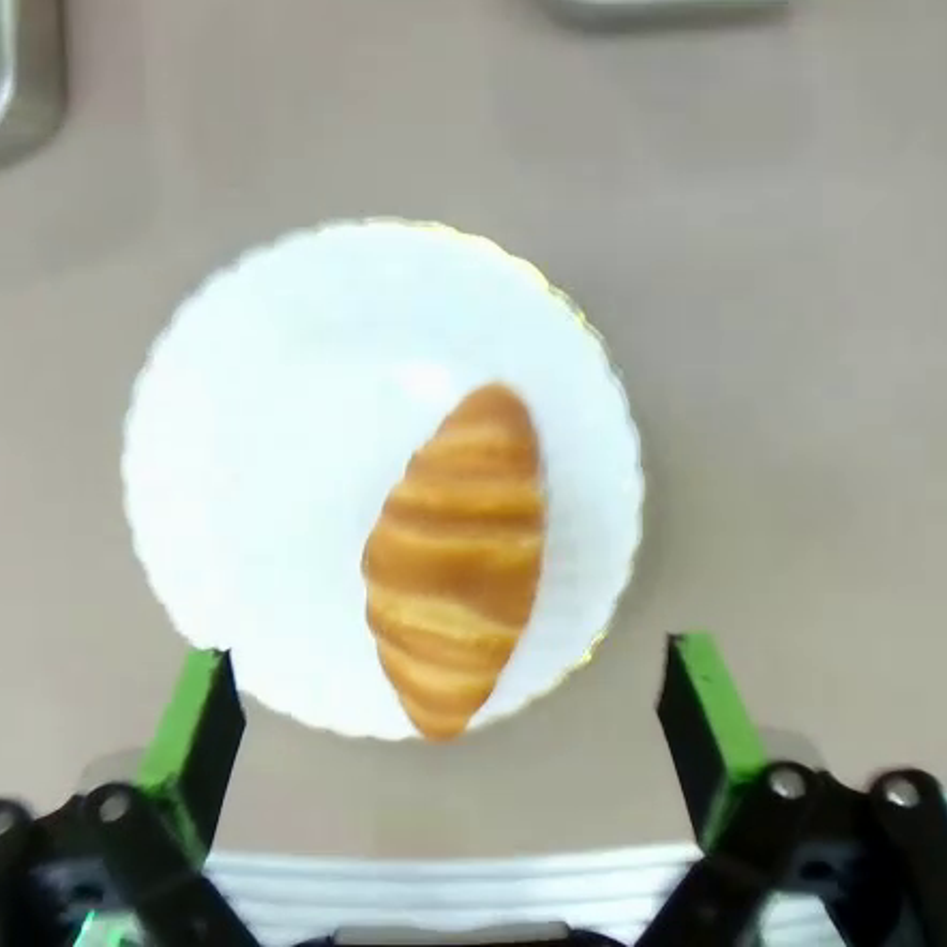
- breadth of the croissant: 65mm
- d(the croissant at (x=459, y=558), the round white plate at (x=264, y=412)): 104mm
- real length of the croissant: 120mm
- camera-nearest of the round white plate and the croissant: the croissant
